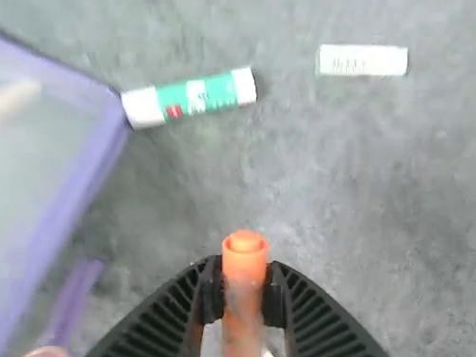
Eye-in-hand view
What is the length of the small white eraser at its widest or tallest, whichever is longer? It's 69 mm long.
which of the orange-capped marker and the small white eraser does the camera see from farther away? That's the small white eraser.
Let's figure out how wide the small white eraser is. 23 mm
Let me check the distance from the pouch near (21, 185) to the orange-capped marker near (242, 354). Best guess: 213 mm.
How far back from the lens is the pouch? Looks like 273 mm.
